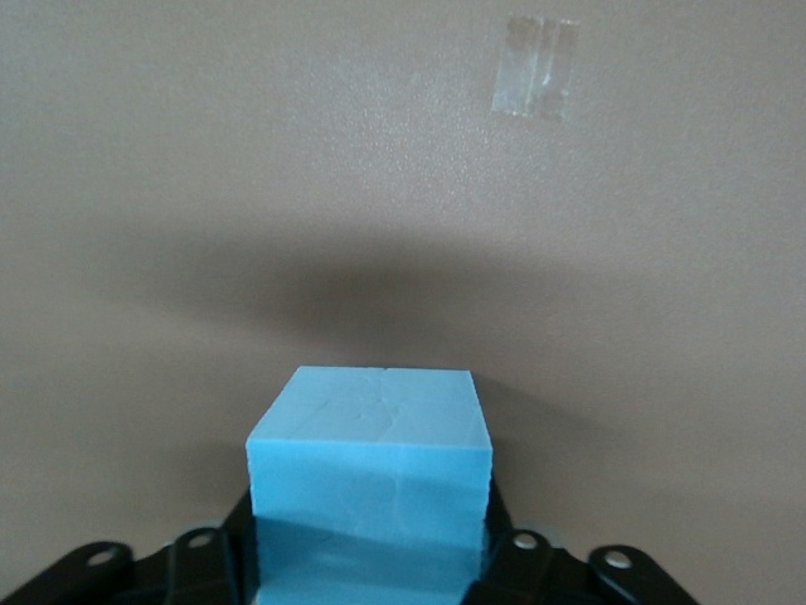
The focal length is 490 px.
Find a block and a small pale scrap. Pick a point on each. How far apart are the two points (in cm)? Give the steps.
Block: at (370, 459), depth ≈ 12.3 cm
Small pale scrap: at (533, 81), depth ≈ 14.9 cm
Offset across the image ≈ 11.8 cm
Depth offset = 14.9 − 12.3 = 2.6 cm
Distance = √(offset across the image² + depth offset²) = √(11.8² + 2.6²) = 12.1 cm
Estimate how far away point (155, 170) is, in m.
0.156
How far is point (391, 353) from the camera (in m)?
0.170
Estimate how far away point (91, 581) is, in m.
0.097
